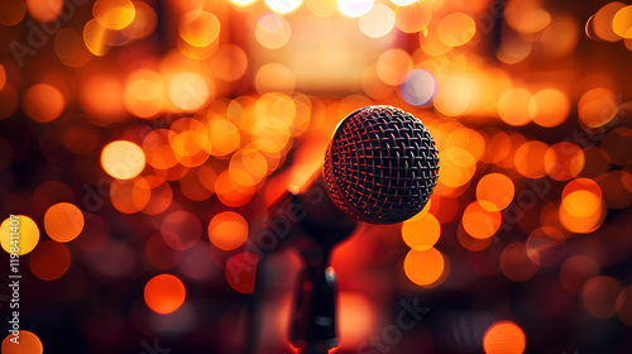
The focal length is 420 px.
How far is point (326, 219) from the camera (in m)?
0.201
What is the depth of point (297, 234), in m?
0.205
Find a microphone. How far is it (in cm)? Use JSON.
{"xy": [367, 176], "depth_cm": 18.2}
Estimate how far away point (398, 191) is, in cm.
18.2
